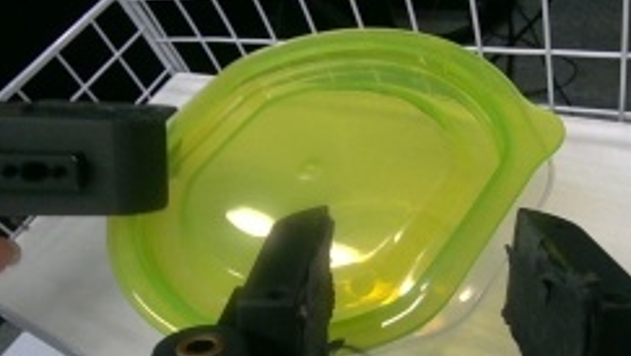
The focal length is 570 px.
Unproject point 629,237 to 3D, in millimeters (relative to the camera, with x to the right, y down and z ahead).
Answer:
(95, 18, 162)

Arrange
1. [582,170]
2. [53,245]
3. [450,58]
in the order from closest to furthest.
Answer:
[450,58]
[582,170]
[53,245]

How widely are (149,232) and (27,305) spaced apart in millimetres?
117

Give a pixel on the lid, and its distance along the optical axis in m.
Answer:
(336,180), 0.143 m

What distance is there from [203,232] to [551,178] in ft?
0.376

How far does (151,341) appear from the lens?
202 mm

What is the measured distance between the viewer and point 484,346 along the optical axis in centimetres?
15.5

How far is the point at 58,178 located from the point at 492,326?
12.2cm

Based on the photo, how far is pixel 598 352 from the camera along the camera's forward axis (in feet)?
0.214

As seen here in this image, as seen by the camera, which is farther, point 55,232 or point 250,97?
point 55,232

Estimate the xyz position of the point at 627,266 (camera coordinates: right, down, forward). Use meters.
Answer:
(0.091, 0.026, 0.156)

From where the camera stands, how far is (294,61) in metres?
0.166

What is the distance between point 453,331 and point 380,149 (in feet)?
0.200

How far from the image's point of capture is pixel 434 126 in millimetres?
138

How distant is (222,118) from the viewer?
0.543 feet

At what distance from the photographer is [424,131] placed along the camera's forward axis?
14.0cm

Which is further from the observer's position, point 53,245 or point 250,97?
point 53,245

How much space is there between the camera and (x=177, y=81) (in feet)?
1.079
